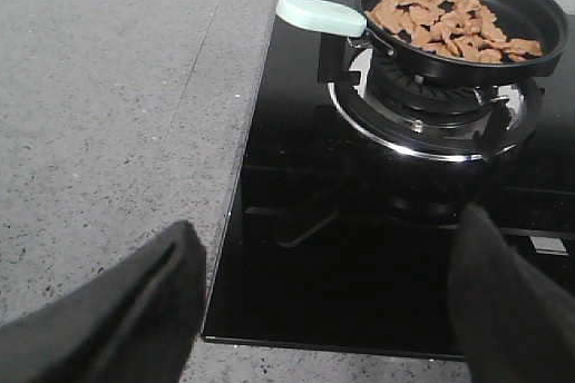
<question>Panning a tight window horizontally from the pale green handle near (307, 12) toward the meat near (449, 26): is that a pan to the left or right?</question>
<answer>right</answer>
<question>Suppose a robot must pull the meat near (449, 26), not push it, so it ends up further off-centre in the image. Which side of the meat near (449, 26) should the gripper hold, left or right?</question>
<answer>right</answer>
